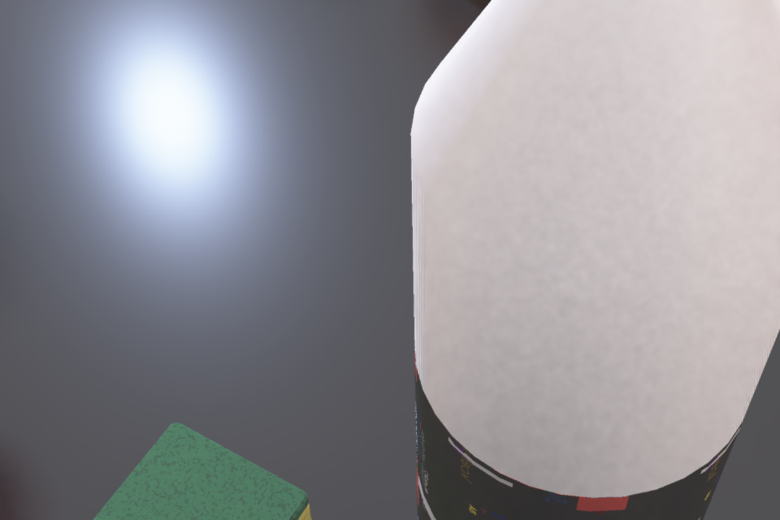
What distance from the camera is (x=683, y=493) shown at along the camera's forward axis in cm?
29.1

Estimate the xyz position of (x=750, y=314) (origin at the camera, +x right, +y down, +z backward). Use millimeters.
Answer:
(71, 11, -232)

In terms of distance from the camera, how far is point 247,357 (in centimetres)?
49.4

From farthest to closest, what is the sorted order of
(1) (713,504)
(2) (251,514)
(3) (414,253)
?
(1) (713,504)
(2) (251,514)
(3) (414,253)

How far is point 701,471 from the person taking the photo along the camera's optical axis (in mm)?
287

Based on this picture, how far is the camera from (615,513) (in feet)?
0.941

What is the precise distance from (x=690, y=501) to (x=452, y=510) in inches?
2.50

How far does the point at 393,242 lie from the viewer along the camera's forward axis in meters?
0.531

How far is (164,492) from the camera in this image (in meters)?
0.424

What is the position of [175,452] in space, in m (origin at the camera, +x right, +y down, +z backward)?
(-0.079, 0.071, -0.434)

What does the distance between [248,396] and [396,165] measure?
142mm

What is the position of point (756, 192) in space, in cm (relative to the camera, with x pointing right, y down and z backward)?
(6.7, -1.2, -21.5)

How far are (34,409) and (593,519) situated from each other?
0.274 metres

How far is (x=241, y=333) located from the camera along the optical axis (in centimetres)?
50.2

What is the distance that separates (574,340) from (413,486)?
0.236 meters

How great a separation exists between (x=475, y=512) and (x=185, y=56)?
1.222ft

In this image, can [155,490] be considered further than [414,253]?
Yes

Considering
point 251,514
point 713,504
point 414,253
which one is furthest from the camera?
point 713,504

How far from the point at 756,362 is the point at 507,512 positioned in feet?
0.252

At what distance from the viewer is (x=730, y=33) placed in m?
0.202

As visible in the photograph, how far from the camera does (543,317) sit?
0.753ft

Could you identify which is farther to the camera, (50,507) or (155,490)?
(50,507)
